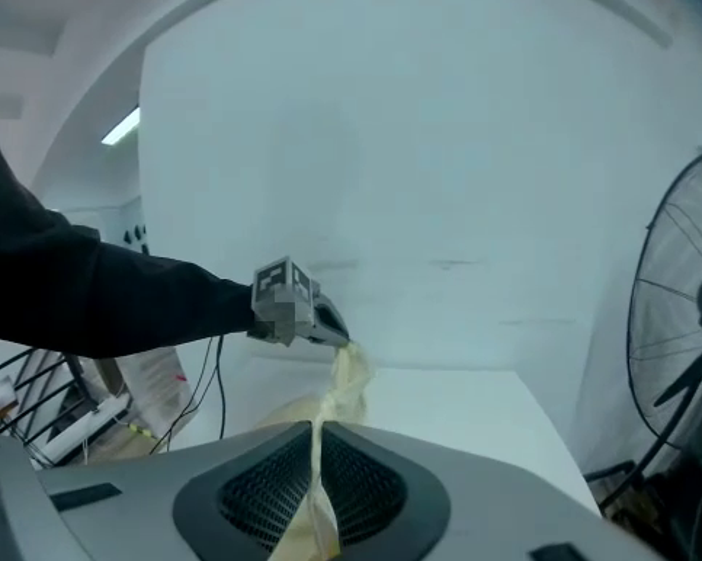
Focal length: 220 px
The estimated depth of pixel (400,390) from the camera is 496 mm.
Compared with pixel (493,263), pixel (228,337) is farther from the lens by 176 mm.
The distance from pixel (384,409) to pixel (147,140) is 1138 mm.
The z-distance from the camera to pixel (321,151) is 504 mm.
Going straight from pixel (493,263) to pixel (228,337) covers 836 mm.
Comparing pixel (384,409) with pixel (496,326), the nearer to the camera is pixel (384,409).
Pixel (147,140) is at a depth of 544 mm.
